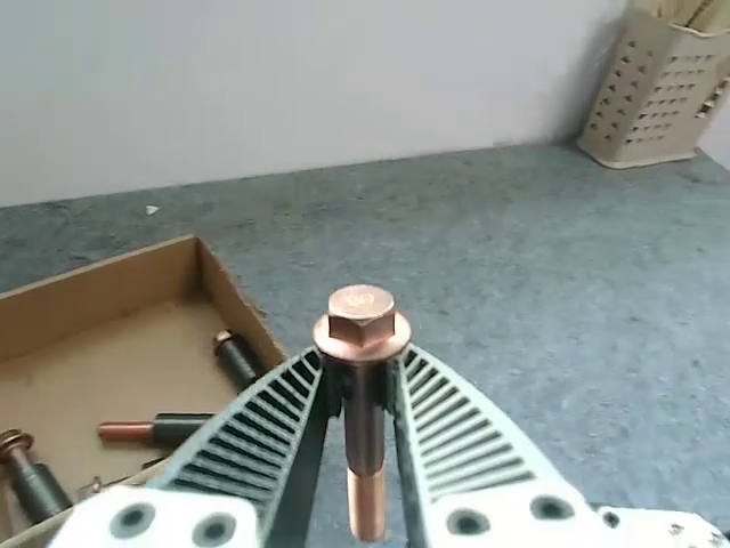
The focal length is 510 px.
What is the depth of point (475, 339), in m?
0.392
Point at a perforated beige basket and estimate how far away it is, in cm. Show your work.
Location: (667, 80)
Endpoints: (633, 165), (690, 28)
Size in the image = √((690 − 633)² + (165 − 28)²) = 148 px
Actual size ≈ 16.1 cm
Depth = focal length × actual size / size in the image = 510 × 16.1 / 148 = 55.5 cm
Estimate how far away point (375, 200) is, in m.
0.508
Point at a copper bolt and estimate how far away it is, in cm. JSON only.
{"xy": [363, 329], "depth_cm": 10.6}
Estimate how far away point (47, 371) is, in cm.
32.0
